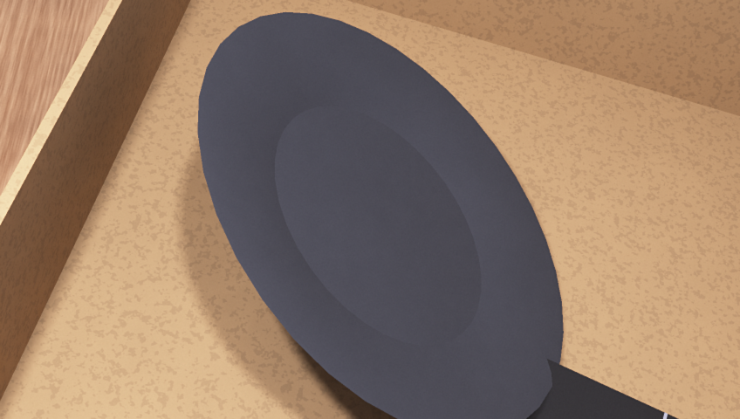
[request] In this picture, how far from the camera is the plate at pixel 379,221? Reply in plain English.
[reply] Looks like 568 millimeters.
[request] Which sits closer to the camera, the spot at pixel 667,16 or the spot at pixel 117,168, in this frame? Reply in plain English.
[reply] The spot at pixel 117,168, by the look of it.
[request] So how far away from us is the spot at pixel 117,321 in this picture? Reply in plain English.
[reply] The depth is 557 millimeters.
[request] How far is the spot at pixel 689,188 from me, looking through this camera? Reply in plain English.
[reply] 706 millimeters from the camera.
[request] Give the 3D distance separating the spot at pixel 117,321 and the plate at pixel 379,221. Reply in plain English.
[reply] Estimated: 134 millimeters.
